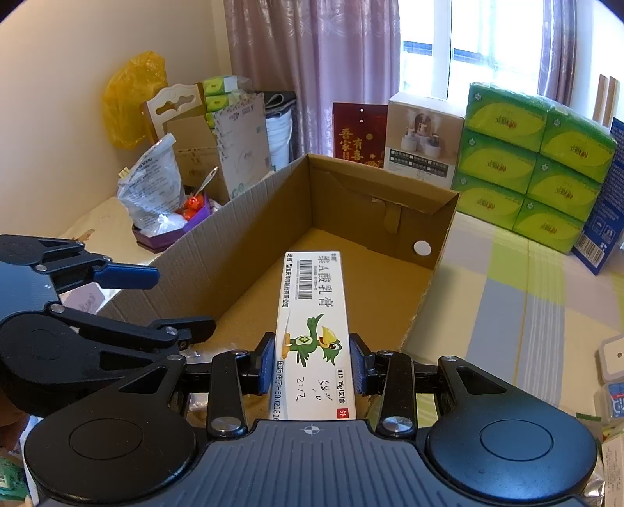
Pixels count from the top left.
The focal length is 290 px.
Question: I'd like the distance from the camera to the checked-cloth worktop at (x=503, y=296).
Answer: 341 millimetres or so.

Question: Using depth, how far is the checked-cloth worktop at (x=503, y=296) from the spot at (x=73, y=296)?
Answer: 995 millimetres

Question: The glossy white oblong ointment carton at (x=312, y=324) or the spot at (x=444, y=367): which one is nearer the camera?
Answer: Closer: the spot at (x=444, y=367)

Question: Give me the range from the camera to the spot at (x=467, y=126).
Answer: 368 millimetres, roughly.

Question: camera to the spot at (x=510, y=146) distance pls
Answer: That's 346 millimetres.

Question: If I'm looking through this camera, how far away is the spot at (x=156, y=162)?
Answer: Approximately 865 millimetres.

